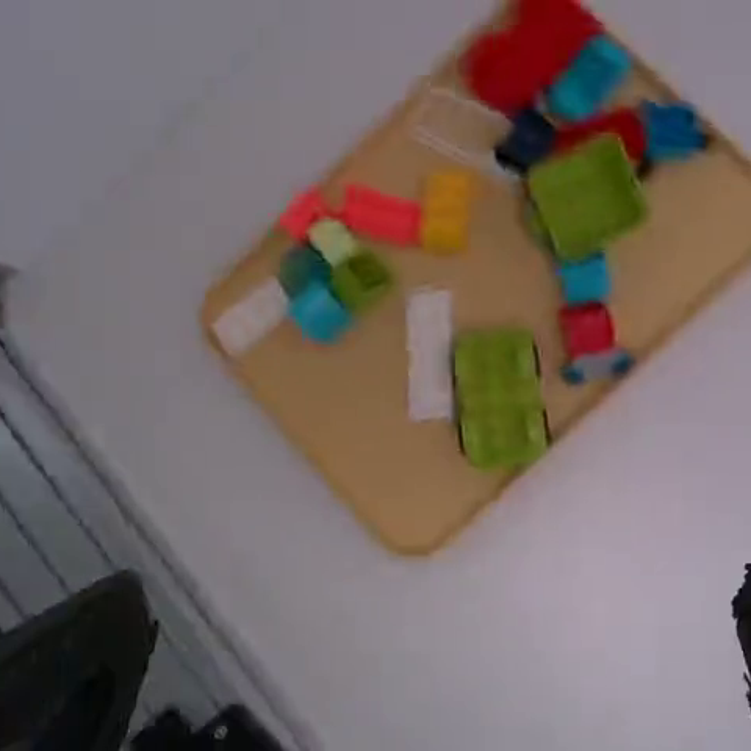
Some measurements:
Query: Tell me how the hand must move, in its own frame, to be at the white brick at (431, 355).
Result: 1.0 centimetres to the left; 10.9 centimetres down; 34.4 centimetres forward.
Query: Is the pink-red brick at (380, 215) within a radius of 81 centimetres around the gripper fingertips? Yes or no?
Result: Yes.
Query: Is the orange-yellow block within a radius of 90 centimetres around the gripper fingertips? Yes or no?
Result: Yes.
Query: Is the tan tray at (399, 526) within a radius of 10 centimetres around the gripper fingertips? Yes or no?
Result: No.
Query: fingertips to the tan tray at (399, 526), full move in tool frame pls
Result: 3.3 centimetres to the left; 22.3 centimetres down; 28.9 centimetres forward.
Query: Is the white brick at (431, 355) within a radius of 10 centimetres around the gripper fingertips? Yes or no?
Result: No.
